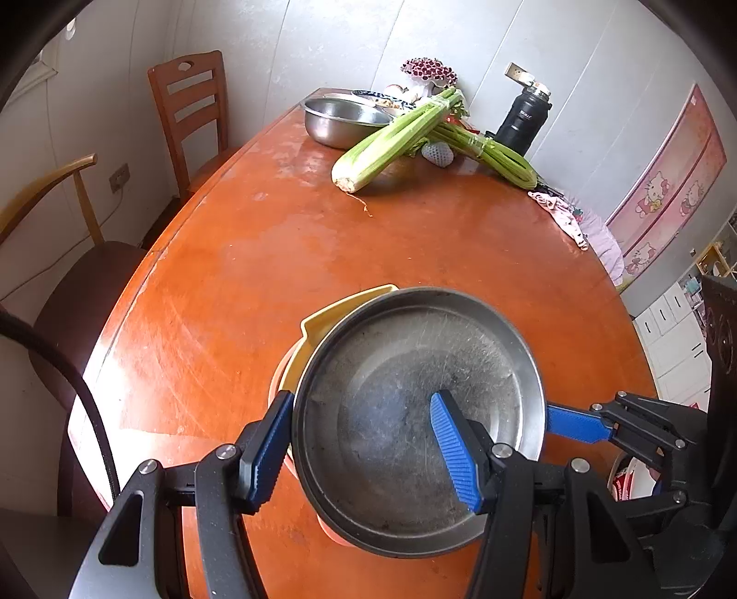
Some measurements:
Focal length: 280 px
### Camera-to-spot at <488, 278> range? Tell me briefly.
Roughly 31.5 centimetres.

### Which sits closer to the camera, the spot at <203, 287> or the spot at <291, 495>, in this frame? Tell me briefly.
The spot at <291, 495>.

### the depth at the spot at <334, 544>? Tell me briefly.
About 13.2 centimetres from the camera.

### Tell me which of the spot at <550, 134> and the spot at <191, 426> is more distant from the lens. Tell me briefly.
My answer is the spot at <550, 134>.

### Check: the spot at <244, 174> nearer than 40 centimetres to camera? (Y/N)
Y

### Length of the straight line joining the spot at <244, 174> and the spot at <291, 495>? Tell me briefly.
Looks like 35.9 centimetres.

